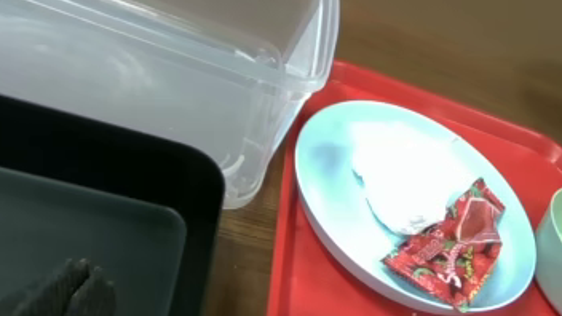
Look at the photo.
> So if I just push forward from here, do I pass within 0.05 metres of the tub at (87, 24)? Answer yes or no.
No.
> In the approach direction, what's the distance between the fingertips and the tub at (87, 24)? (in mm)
152 millimetres.
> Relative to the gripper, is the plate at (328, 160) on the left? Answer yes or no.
Yes.
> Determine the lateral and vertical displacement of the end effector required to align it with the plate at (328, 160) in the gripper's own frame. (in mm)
23 millimetres to the left; 128 millimetres down.
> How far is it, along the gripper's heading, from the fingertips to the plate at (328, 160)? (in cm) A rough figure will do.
25 centimetres.
